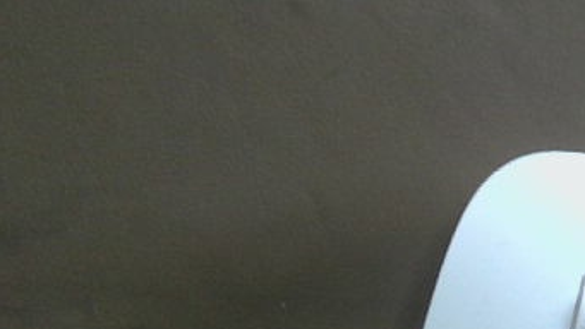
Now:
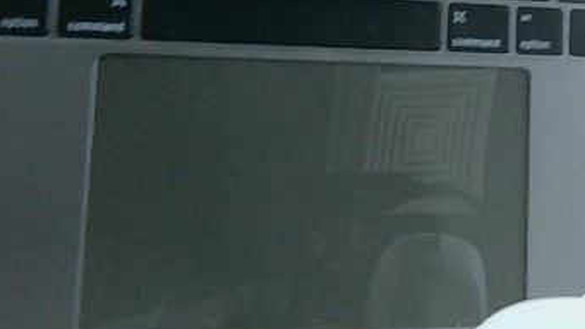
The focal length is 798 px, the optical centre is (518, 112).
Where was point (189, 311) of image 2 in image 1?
out of view
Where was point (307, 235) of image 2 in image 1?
out of view
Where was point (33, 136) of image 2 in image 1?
out of view
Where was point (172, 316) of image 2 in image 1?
out of view
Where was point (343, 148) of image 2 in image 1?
out of view
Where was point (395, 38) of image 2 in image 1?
out of view
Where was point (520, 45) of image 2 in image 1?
out of view
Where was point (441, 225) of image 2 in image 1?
out of view
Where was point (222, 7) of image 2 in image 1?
out of view
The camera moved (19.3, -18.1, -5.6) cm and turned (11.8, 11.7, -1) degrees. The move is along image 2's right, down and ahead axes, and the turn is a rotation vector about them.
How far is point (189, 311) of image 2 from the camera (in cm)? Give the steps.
In image 1: out of view, so can't triangulate
Depth by eye ≈ 24.7 cm
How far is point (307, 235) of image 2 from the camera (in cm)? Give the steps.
In image 1: out of view, so can't triangulate
Depth by eye ≈ 25.7 cm
